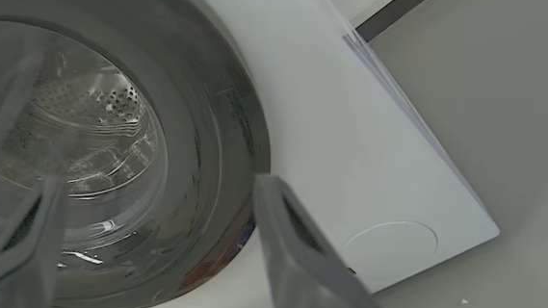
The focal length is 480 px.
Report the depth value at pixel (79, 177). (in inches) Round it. approx. 22 inches
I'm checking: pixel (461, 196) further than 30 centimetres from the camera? yes
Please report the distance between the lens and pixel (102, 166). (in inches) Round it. approx. 22 inches
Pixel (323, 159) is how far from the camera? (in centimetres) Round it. approx. 52 centimetres
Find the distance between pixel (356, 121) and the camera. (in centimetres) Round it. approx. 50 centimetres
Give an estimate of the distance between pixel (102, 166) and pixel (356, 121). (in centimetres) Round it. approx. 29 centimetres
